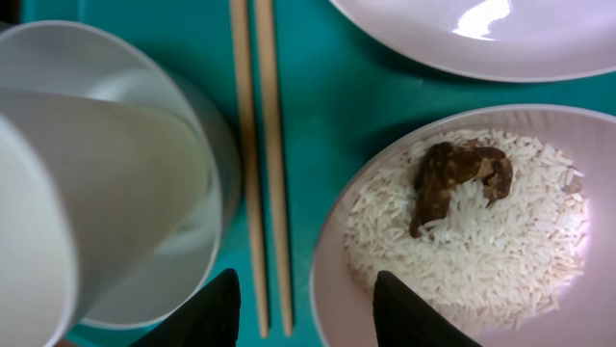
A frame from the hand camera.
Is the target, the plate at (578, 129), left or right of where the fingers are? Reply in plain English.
From what I can see, right.
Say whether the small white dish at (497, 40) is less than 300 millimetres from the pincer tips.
Yes
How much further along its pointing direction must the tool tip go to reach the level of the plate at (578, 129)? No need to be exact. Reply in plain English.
Something like 19 millimetres.
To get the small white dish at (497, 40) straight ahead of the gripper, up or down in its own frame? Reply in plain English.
Shift up.
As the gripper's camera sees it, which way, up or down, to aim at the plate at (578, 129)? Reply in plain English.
That's a move up.
